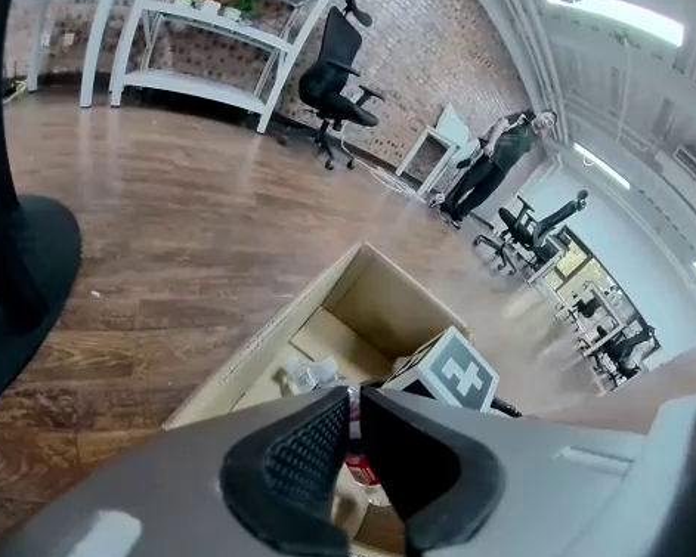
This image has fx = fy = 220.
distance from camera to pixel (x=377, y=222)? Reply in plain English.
From the lens, pixel (x=377, y=222) is about 115.9 cm away.
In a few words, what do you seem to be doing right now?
Gripping a bottle over a cardboard box
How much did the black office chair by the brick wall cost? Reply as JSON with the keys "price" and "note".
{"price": null, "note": "The price can't be told from a photo."}
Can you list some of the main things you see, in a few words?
Cardboard box, plastic bottle, office chairs, desks, a person
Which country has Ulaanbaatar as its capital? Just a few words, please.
Mongolia
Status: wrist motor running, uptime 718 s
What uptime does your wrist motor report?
My wrist motor reports an uptime of 718 s.
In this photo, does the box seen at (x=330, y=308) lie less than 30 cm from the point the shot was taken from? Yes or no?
No.
